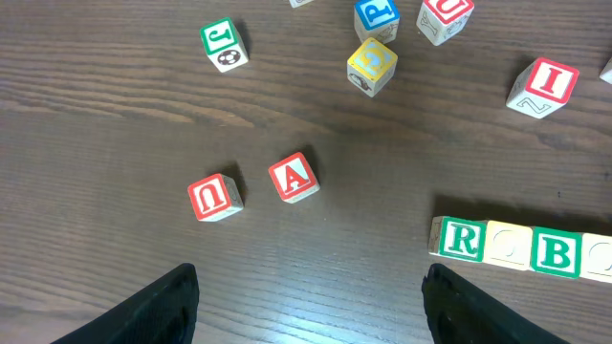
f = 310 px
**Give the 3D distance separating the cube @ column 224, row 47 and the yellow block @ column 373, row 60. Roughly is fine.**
approx. 130 millimeters

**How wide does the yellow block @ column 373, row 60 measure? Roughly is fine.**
approx. 29 millimeters

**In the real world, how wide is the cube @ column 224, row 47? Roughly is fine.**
approx. 34 millimeters

